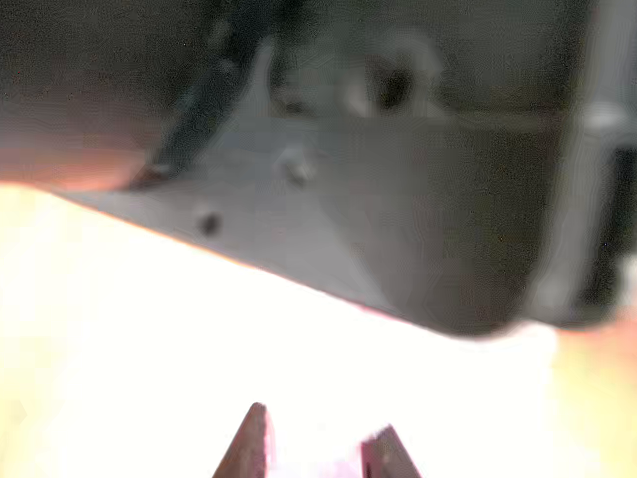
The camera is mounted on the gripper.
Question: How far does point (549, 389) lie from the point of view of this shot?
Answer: roughly 15.2 cm

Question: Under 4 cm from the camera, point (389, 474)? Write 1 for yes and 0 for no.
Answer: 0

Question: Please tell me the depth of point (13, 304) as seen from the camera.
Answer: roughly 16.7 cm

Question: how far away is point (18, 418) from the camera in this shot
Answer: roughly 16.8 cm

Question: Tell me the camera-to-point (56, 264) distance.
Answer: roughly 16.5 cm

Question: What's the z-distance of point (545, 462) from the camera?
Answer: roughly 15.2 cm

